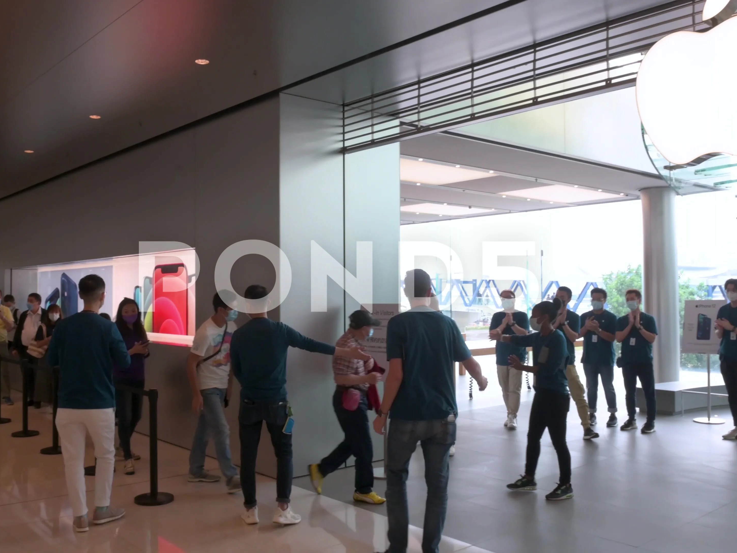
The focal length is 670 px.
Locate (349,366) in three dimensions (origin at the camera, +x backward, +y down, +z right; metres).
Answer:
(-4.87, 0.65, -0.14)

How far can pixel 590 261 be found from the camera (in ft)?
40.6

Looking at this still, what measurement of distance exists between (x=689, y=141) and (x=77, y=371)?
11.8 ft

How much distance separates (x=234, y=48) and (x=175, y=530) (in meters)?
3.35

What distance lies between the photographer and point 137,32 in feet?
14.9

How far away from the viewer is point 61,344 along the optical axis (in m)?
4.24

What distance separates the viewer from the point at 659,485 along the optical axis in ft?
18.3

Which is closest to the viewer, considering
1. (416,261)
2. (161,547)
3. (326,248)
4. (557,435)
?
(161,547)

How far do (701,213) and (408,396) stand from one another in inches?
358

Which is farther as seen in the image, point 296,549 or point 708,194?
point 708,194

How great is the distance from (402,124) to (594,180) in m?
5.61

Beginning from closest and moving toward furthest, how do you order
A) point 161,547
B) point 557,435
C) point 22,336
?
point 161,547, point 557,435, point 22,336

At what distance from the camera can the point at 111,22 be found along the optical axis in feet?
14.4

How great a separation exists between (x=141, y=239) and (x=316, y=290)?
271cm

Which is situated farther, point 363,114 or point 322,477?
point 363,114

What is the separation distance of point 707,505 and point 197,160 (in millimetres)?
5320

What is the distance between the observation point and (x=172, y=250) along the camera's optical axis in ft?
23.1

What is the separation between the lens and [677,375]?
11.0 meters

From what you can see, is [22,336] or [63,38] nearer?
[63,38]

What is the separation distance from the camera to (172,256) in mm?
7243

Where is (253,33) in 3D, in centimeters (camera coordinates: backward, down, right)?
(-458, -167, -79)

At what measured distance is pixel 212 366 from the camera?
518cm

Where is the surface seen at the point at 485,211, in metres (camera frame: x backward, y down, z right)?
(-14.31, -1.37, 2.46)
